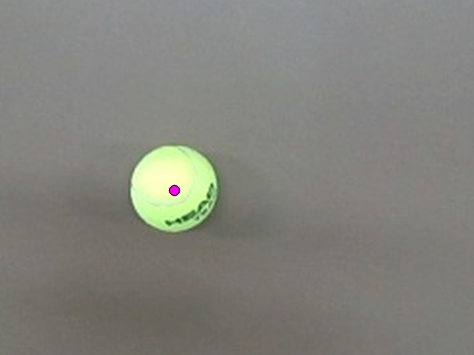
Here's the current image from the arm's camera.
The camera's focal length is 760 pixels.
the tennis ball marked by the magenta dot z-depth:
562 mm
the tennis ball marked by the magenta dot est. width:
65 mm
